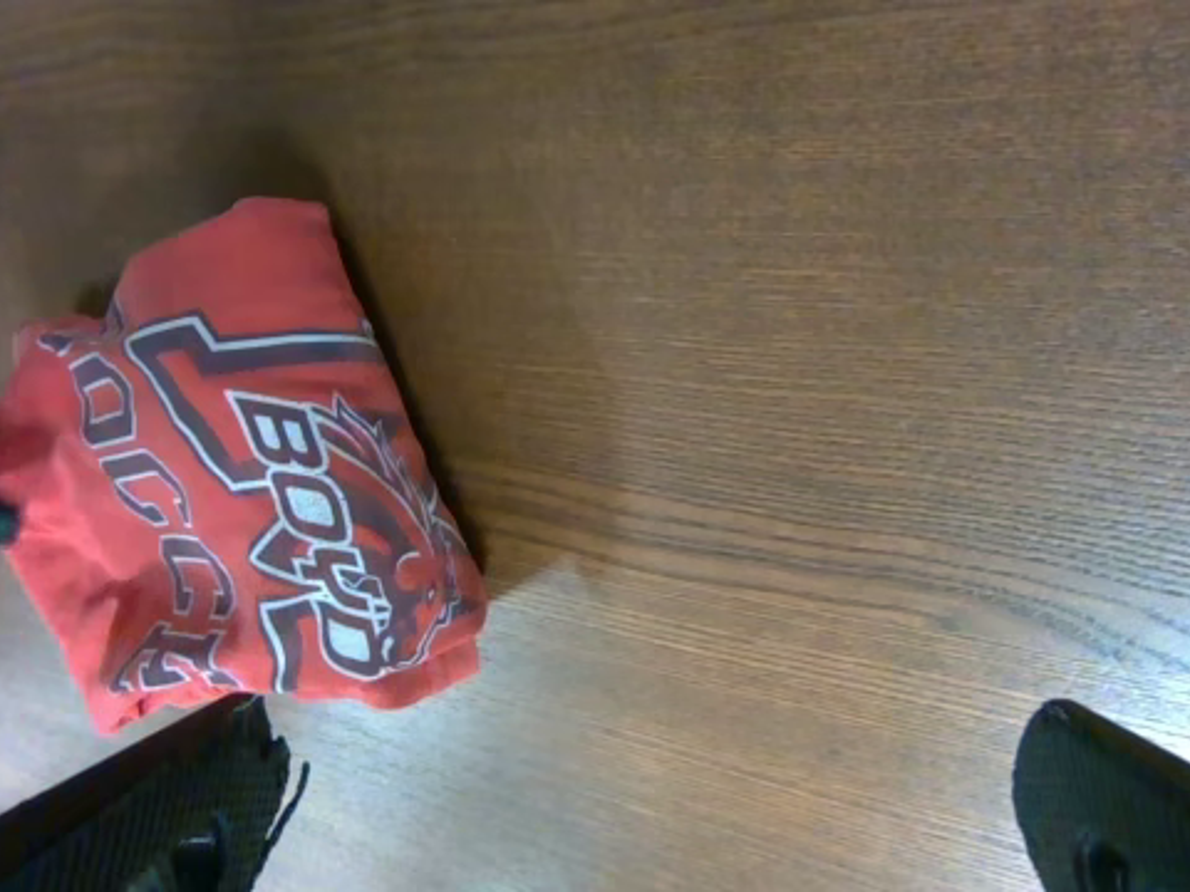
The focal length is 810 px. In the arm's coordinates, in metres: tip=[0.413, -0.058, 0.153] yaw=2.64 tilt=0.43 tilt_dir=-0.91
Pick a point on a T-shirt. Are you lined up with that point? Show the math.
T-shirt: pixel (244, 561)
Spot straight below the gripper: (862, 429)
Error right in the image ≈ -0.195 m
Error up in the image ≈ -0.054 m
Image right, in the arm's axes = (cos(yaw), sin(yaw)) = (cos(2.64), sin(2.64)) = (-0.877, 0.481)
Image up, in the arm's axes = (-sin(yaw), cos(yaw)) = (-0.481, -0.877)
Move = error right × image right + error up × image up = -0.195 × (-0.877, 0.481) + (-0.054) × (-0.481, -0.877) = (0.197, -0.046) m
New position = tip + move = (0.413, -0.058) + (0.197, -0.046) = (0.610, -0.104) m
Distance to move = √(0.197² + (-0.046)²) = 0.202 m
Lined up (within 0.02 m)? 0.202 ≥ 0.02, so no
